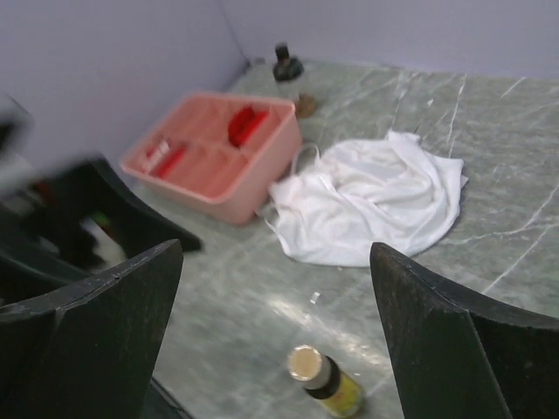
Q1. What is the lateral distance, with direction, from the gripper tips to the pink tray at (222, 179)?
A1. Left by 10.5cm

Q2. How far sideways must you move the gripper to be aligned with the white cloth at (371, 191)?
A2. Right by 12.8cm

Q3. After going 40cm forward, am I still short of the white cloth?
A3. No

